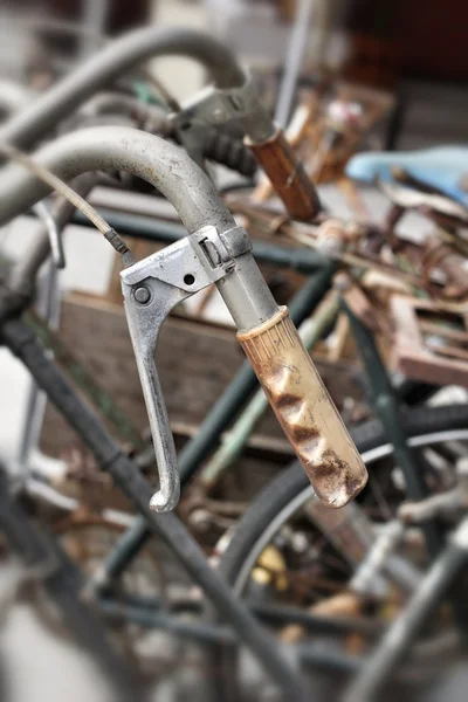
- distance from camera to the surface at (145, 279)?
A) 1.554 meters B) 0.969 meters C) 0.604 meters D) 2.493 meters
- C) 0.604 meters
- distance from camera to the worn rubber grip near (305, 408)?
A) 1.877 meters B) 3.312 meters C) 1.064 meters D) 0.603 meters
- D) 0.603 meters
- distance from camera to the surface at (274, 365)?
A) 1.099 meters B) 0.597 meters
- B) 0.597 meters
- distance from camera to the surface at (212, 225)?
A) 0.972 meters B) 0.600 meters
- B) 0.600 meters
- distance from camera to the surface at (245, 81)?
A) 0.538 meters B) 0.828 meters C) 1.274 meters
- B) 0.828 meters
